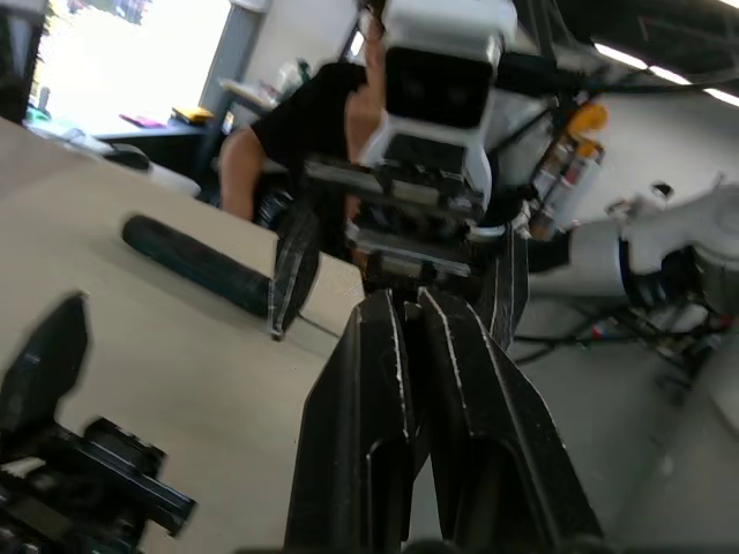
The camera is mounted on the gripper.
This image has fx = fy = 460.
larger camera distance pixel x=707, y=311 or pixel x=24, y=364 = Pixel x=707, y=311
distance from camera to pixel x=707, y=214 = 28.2 centimetres
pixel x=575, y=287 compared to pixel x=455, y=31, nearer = Pixel x=455, y=31
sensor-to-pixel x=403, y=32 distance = 15.7 centimetres
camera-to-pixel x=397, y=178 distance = 16.6 centimetres
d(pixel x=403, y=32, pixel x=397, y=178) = 5.0 centimetres
